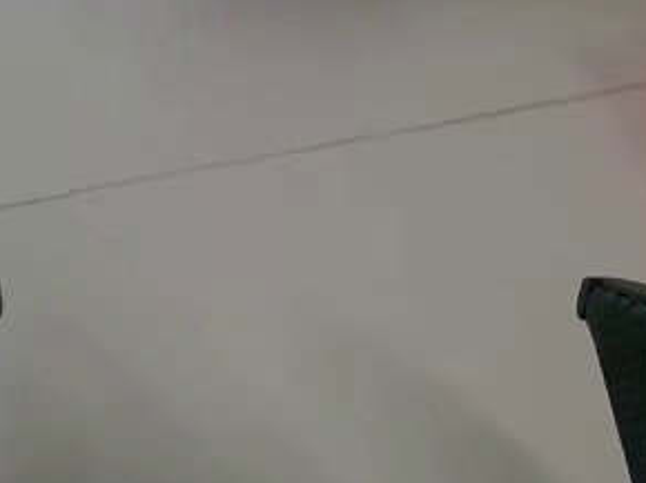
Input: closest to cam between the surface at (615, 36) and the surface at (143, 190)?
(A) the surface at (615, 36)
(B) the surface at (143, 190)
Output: (B) the surface at (143, 190)
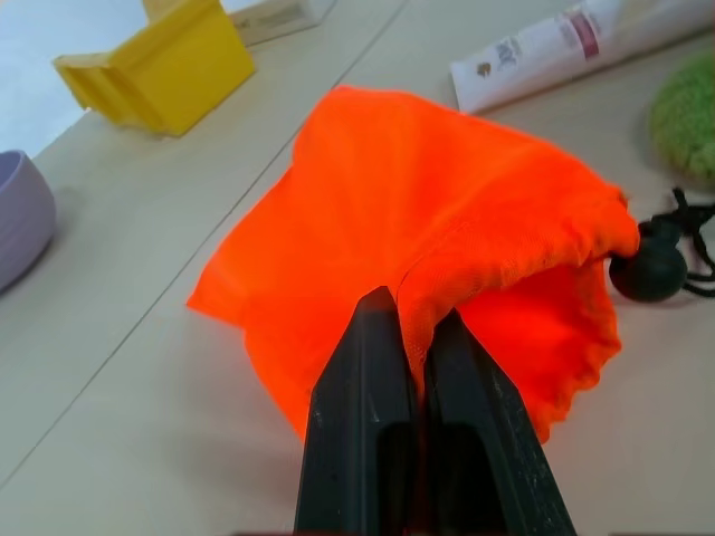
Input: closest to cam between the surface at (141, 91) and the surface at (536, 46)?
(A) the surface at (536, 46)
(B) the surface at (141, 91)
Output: (A) the surface at (536, 46)
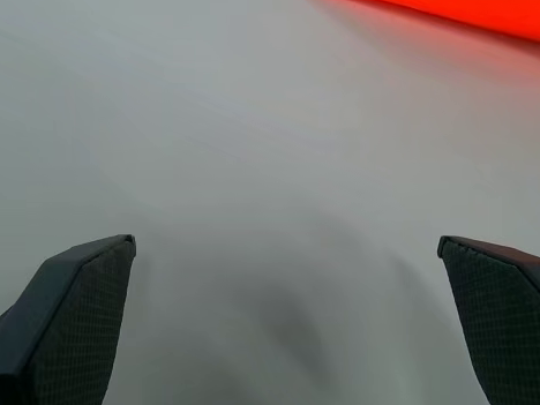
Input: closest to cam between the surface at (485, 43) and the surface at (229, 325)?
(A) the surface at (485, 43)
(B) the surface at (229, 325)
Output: (B) the surface at (229, 325)
